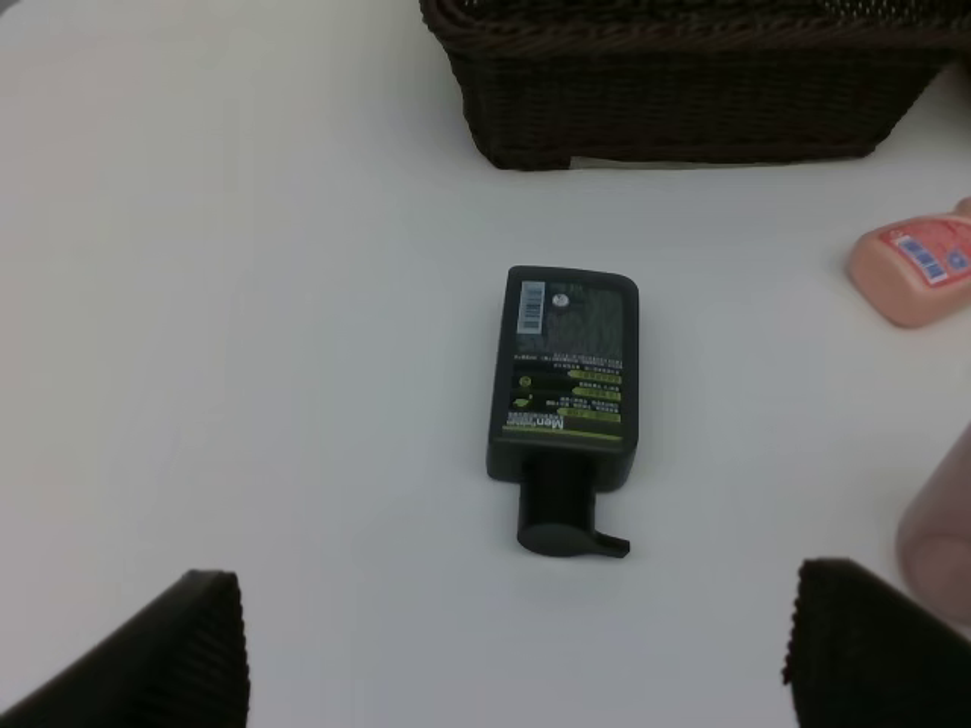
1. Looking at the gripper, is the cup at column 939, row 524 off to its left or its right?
Confirmed: right.
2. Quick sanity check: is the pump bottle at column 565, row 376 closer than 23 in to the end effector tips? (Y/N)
Y
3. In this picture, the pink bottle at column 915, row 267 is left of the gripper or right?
From what I can see, right.
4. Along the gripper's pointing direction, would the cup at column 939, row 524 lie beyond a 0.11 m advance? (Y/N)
Y
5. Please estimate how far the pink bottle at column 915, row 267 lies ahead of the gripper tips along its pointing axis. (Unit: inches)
Roughly 12.8 in.
